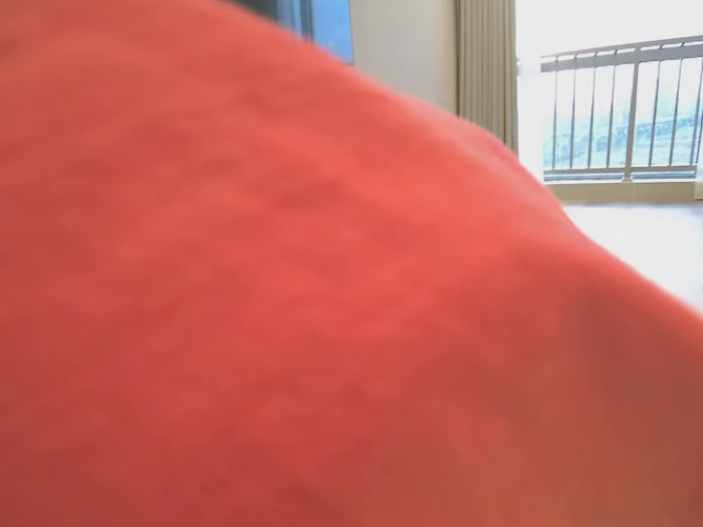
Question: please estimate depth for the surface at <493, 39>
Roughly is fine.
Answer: 3.3 m

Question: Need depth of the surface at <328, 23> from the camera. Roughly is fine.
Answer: 2.2 m

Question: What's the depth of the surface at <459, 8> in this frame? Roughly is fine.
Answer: 3.4 m

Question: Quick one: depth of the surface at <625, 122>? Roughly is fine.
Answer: 3.3 m

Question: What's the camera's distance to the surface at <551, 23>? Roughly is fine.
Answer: 3.3 m

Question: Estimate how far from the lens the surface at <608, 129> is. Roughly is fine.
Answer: 3.3 m

